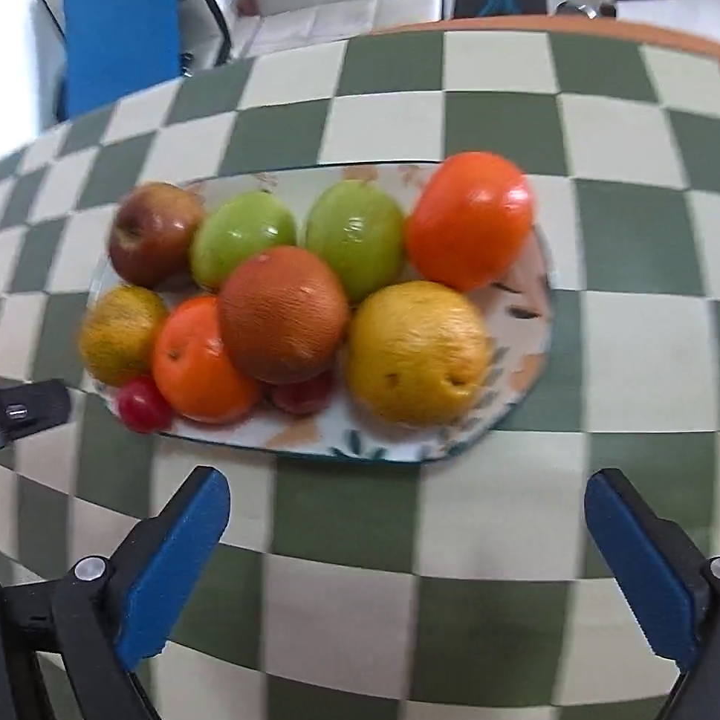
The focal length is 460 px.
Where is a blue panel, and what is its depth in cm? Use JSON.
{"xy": [120, 18], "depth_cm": 60.7}
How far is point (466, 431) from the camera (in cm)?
19.5
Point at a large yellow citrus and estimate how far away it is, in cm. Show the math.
Position in the image: (417, 352)
Opposite edges: (347, 341), (491, 368)
Size in the image = sqrt((491 - 347)^2 + (368 - 341)^2) = 147 px
Real size ≈ 5.8 cm
Distance from the camera = focal length * real size / size in the image = 460 * 5.8 / 147 = 18.1 cm
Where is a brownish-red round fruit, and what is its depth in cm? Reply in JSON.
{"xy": [283, 315], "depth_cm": 16.2}
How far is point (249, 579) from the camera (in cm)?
21.4
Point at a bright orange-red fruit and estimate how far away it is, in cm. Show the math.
Position in the image: (472, 218)
Opposite edges: (419, 195), (522, 247)
Size in the image = sqrt((522 - 419)^2 + (247 - 195)^2) = 115 px
Real size ≈ 4.8 cm
Distance from the camera = focal length * real size / size in the image = 460 * 4.8 / 115 = 19.2 cm
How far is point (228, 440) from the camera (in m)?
0.21
